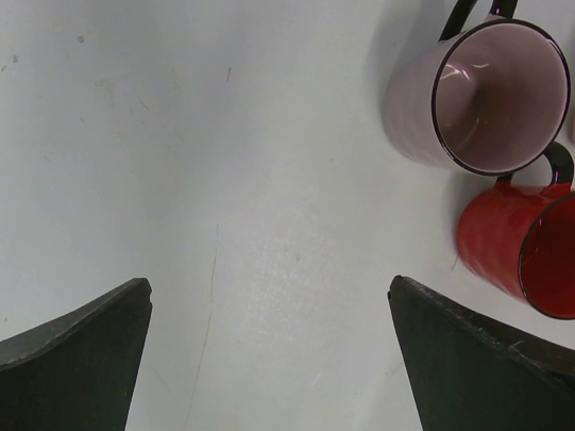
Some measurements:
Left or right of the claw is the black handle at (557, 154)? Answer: right
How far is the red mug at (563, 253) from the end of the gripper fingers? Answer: 28.8 cm
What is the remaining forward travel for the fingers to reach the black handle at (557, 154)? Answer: 12.7 cm
